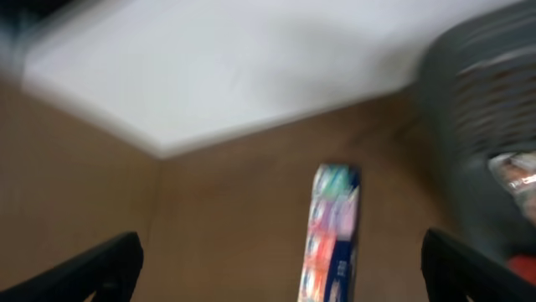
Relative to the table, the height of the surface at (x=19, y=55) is 38 cm.
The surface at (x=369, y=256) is 0 cm above the table.
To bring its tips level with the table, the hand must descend 41 cm.
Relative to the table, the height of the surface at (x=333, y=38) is 18 cm.
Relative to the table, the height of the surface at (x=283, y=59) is 17 cm.
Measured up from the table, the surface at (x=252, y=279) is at 0 cm.
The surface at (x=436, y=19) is 14 cm above the table.
